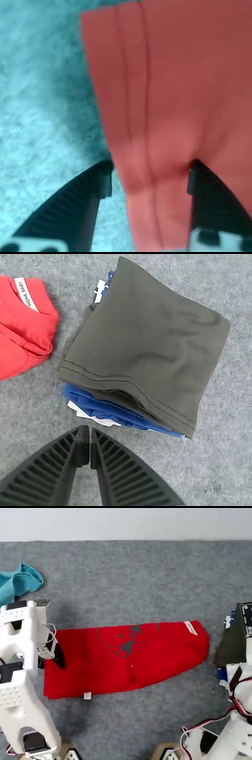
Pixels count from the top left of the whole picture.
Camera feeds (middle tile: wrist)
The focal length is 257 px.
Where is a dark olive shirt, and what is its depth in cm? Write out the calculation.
Location: (147, 350)
Edge pixels: (86, 315), (209, 378)
Size in pixels = √((209 - 86)² + (378 - 315)²) = 138 px
Physical size ≈ 15.7 cm
Depth = focal length · physical size / size in pixels = 257 · 15.7 / 138 = 29.2 cm
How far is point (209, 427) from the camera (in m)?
0.357
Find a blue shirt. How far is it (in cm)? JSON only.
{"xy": [106, 407], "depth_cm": 26.9}
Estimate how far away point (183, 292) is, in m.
0.369
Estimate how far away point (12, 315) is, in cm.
26.4
